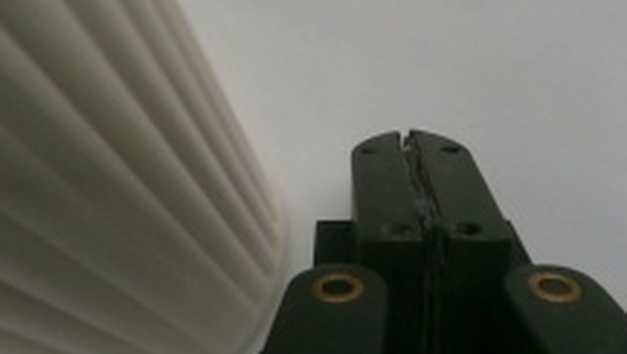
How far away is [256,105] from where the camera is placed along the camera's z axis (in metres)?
0.13

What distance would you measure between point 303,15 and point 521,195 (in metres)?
0.06

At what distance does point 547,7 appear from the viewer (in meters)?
0.13

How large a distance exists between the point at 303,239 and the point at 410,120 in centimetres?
3.8

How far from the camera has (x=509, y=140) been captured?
0.12 meters

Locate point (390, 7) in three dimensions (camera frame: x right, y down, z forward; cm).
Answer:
(1.7, -3.8, 13.9)

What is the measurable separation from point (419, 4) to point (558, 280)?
8.5cm

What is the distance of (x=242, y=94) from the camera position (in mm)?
135

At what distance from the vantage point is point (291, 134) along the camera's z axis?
129mm

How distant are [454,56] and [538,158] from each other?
0.093 feet

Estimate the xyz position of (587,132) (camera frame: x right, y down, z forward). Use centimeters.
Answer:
(5.3, -0.9, 11.8)

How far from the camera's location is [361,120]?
0.13 metres

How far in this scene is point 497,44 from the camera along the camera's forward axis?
0.13m

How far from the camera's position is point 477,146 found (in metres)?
0.12

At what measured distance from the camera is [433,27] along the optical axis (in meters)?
0.14

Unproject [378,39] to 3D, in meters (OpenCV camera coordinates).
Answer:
(0.014, -0.030, 0.136)

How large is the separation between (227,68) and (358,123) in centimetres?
3.3
